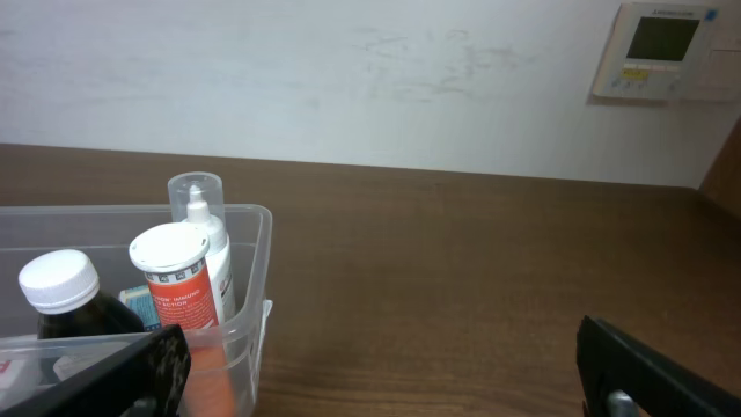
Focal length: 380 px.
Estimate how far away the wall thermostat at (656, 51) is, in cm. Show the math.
Actual span ≈ 13.7 cm
Endpoints: (605, 49), (707, 54)
Span in the image = √((707 - 605)² + (54 - 49)²) = 102 px
Depth = focal length · actual span / span in the image = 380 · 13.7 / 102 = 51.0 cm
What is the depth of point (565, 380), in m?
0.287
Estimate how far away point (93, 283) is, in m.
0.201
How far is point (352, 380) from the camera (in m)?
0.276
